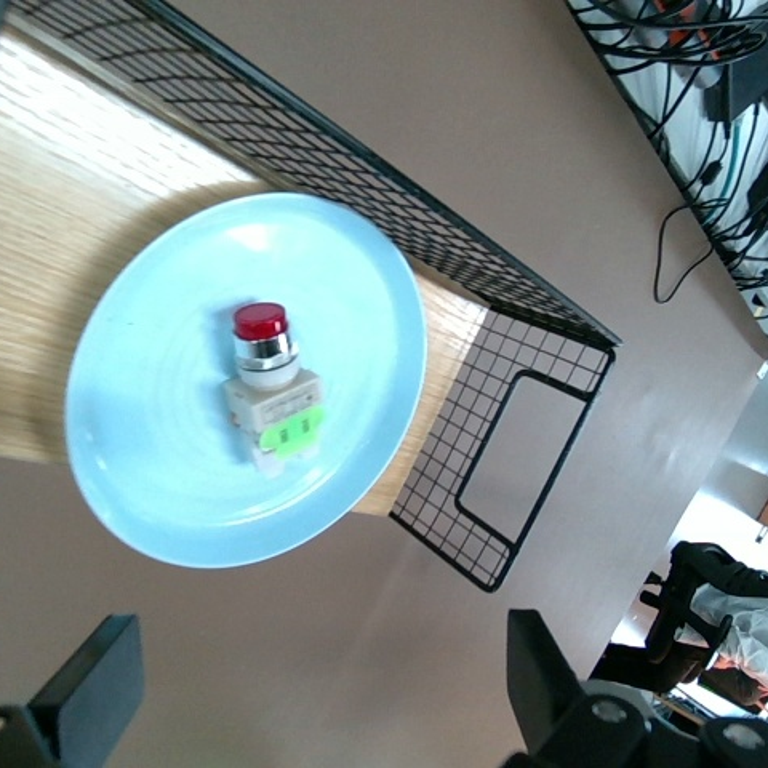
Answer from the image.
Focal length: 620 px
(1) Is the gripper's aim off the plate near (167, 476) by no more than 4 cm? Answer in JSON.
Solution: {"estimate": false}
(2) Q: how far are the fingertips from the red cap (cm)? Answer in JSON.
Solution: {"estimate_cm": 14.2}
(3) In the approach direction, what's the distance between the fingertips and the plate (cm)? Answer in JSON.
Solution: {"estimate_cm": 12.8}
